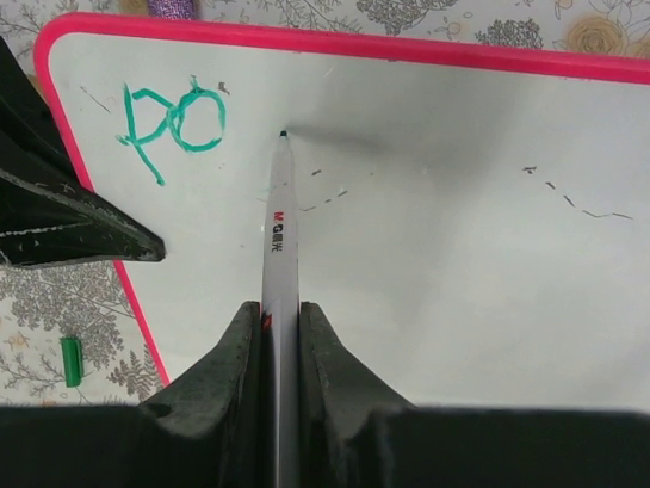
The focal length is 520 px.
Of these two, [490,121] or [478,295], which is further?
[478,295]

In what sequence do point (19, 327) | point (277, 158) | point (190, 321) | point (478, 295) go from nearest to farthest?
point (277, 158) < point (478, 295) < point (190, 321) < point (19, 327)

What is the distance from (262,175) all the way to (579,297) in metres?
0.14

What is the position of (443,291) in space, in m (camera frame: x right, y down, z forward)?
(0.053, 0.022, 0.238)

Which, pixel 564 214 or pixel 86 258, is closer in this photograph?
pixel 564 214

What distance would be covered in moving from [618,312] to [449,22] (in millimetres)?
264

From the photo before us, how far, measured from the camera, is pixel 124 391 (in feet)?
1.36

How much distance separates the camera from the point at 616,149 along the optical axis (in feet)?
0.58

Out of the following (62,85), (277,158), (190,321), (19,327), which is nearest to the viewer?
(277,158)

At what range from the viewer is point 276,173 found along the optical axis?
6.69 inches

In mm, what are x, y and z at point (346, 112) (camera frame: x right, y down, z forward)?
(7, -47, 186)

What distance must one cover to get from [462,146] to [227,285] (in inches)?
5.58

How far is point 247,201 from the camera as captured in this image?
0.22 meters

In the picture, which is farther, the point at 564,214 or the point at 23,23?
the point at 23,23

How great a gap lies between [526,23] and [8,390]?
51.6 cm

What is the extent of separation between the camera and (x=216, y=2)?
1.382 ft

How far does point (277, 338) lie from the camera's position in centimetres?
12.1

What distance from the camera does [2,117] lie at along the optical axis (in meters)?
0.22

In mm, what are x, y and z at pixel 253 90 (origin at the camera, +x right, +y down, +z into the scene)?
(-26, -56, 187)

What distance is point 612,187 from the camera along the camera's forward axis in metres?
0.18

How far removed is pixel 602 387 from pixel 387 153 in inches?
6.62

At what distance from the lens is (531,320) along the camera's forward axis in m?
0.24

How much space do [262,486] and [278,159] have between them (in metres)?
0.11
